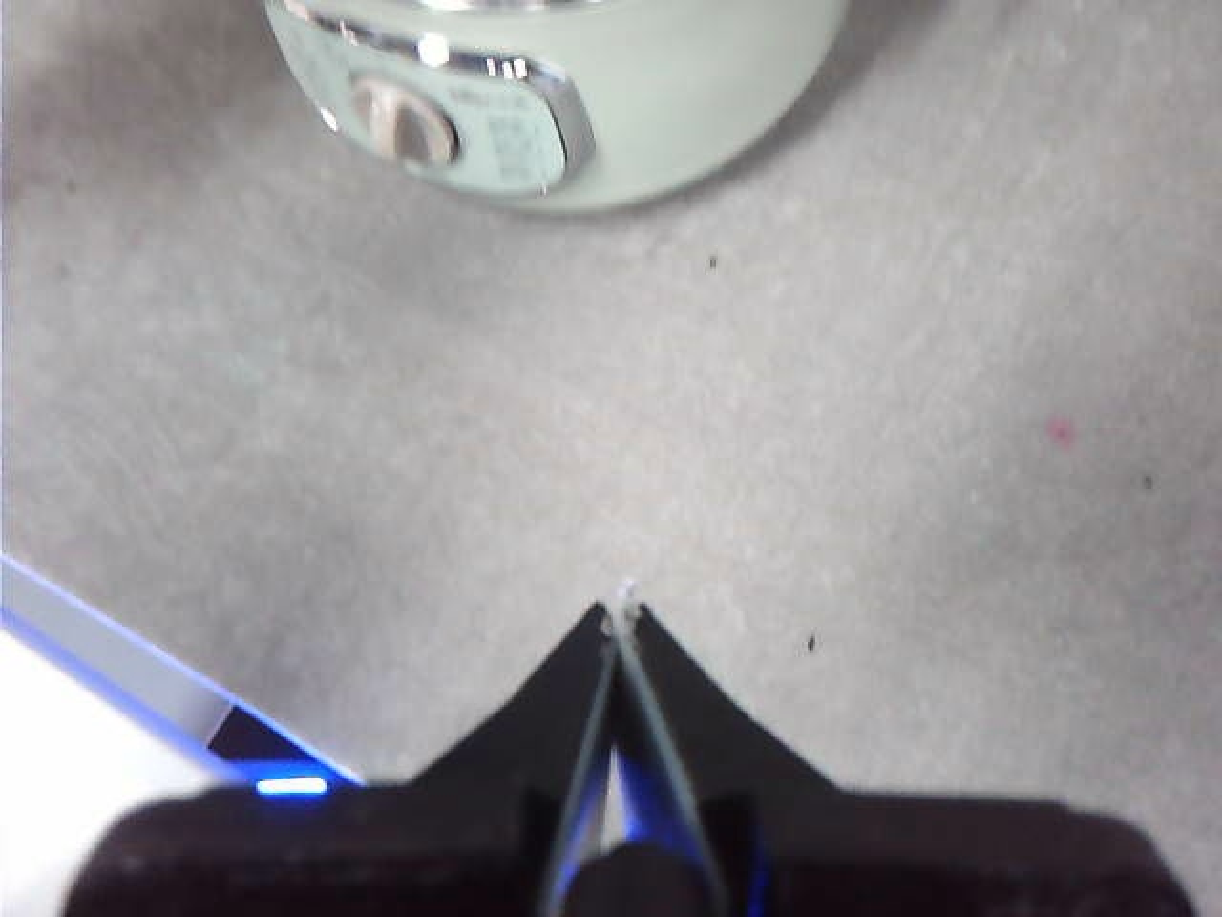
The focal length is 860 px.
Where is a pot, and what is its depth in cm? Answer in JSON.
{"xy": [669, 96], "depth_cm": 30.3}
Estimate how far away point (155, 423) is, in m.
0.376
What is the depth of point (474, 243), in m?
0.387
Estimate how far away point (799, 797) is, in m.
0.058
